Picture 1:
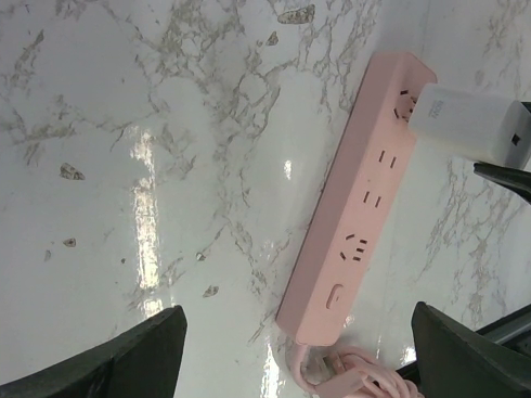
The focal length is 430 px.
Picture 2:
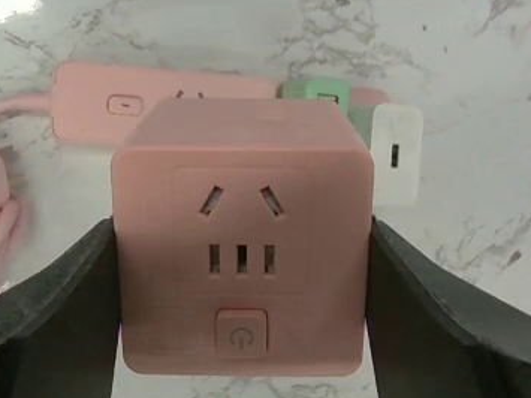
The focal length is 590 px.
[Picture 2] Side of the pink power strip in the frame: left.
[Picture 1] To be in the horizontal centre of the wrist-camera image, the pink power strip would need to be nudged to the left.
